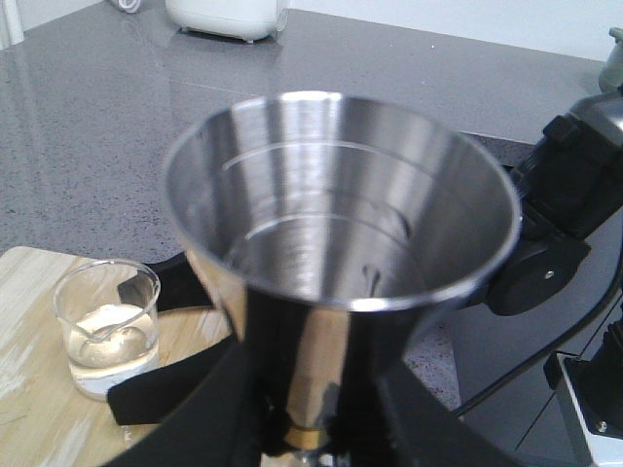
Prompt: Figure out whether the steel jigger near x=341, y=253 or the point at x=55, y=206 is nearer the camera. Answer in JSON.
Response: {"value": "steel jigger near x=341, y=253"}

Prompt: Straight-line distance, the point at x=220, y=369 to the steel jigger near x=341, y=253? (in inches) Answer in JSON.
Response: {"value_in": 1.7}

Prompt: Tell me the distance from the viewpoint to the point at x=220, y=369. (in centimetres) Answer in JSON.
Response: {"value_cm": 8.1}

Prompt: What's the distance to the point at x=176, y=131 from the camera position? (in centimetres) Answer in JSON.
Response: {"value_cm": 56.7}

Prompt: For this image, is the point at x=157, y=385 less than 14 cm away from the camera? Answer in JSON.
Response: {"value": false}

